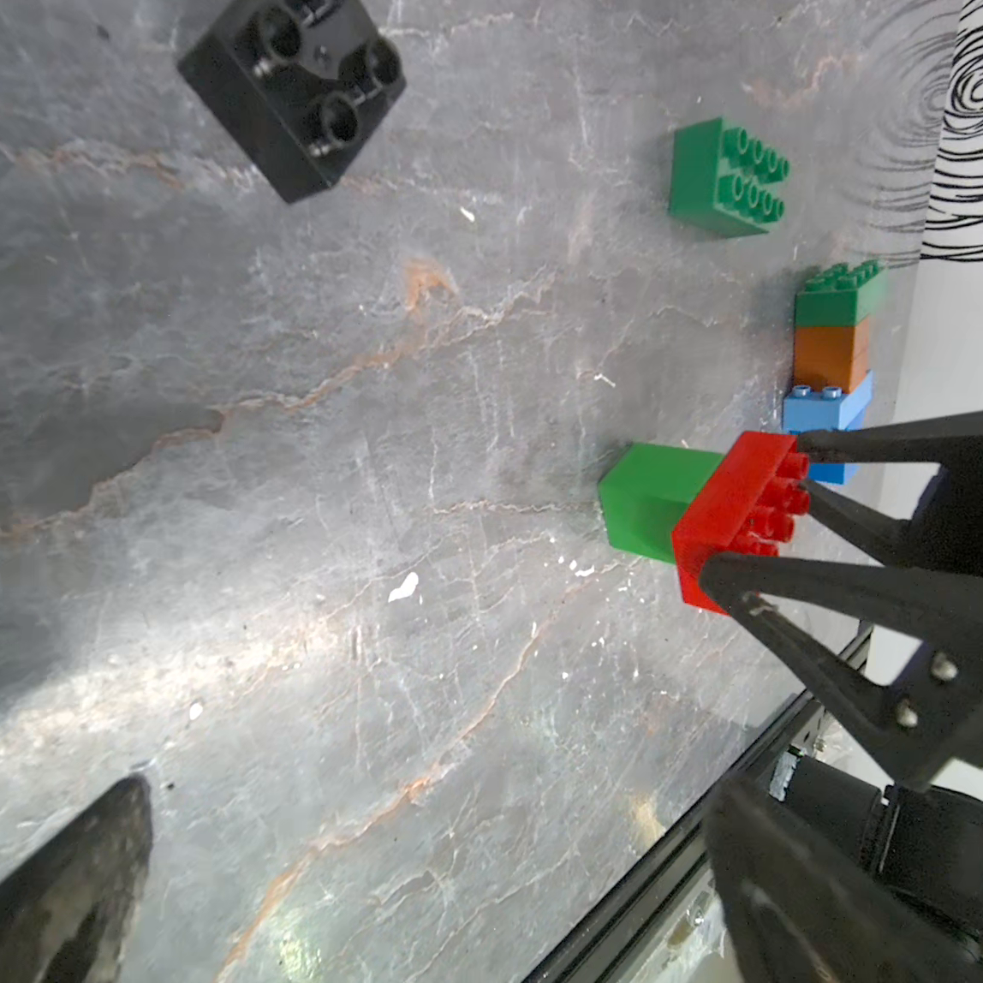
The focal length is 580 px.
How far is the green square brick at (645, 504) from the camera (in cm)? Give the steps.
True size ≈ 4.4 cm
Endpoints: (624, 550), (672, 448)
Apparent size = sqrt((672 - 624)^2 + (550 - 448)^2) = 113 px
Depth = focal length * true size / apparent size = 580 * 4.4 / 113 = 22.6 cm
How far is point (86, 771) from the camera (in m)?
0.120
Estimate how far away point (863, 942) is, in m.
0.062
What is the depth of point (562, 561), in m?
0.226
